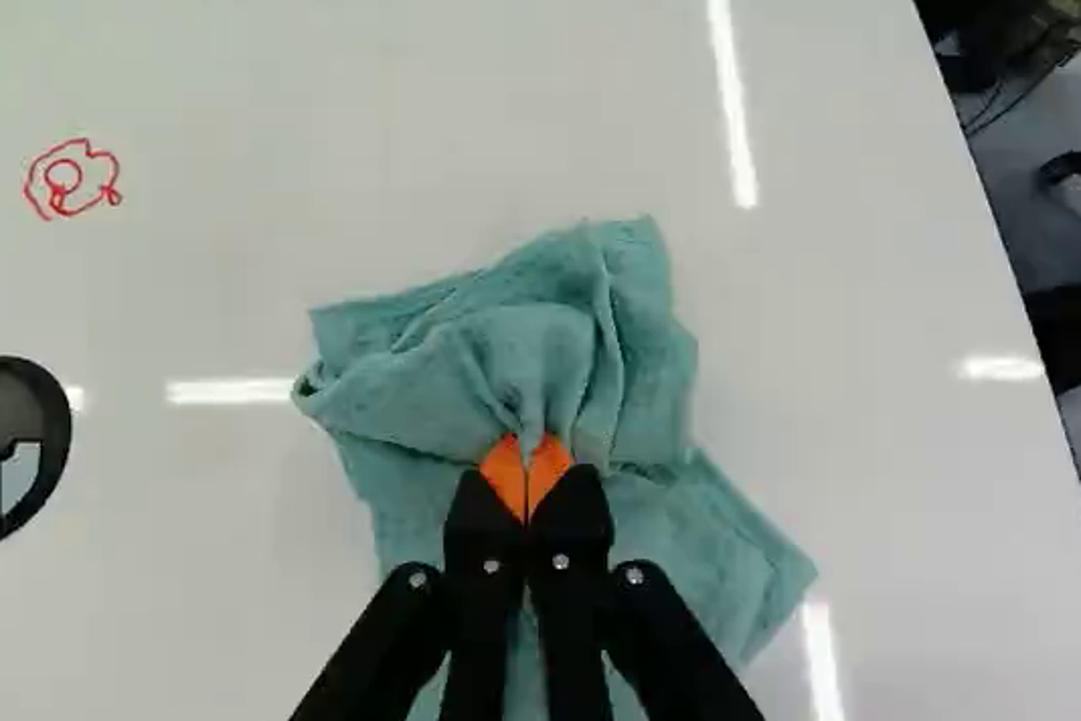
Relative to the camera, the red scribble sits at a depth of 10.0 in.
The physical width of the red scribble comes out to 2.1 in.
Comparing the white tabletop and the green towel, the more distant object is the white tabletop.
